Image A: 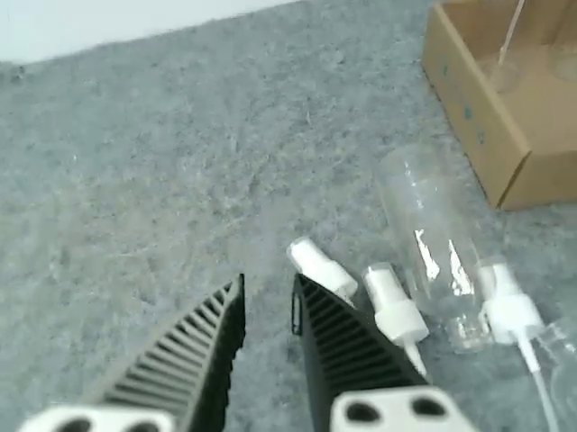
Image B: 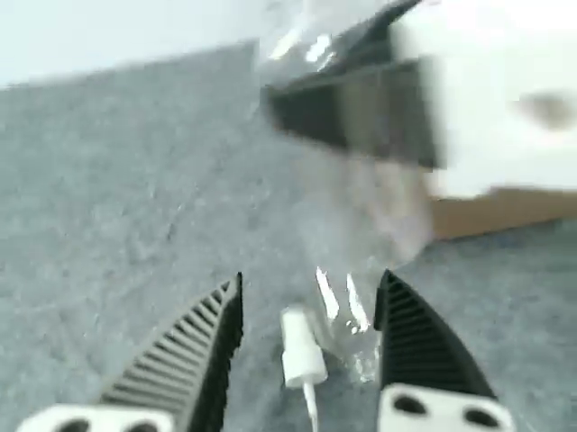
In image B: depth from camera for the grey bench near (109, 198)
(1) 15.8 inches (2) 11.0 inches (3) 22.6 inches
(2) 11.0 inches
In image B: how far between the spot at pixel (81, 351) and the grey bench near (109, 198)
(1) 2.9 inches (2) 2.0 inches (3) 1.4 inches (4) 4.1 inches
(4) 4.1 inches
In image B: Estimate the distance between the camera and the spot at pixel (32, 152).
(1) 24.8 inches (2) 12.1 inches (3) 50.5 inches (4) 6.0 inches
(2) 12.1 inches
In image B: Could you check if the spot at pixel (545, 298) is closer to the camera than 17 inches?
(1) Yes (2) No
(1) Yes
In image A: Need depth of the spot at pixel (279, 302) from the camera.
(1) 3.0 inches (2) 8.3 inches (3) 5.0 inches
(2) 8.3 inches
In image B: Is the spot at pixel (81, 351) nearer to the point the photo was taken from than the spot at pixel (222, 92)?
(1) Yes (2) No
(1) Yes
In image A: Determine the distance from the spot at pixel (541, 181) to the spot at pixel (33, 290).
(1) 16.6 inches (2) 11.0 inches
(2) 11.0 inches
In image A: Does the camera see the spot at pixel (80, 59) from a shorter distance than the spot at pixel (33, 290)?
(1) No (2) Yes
(1) No
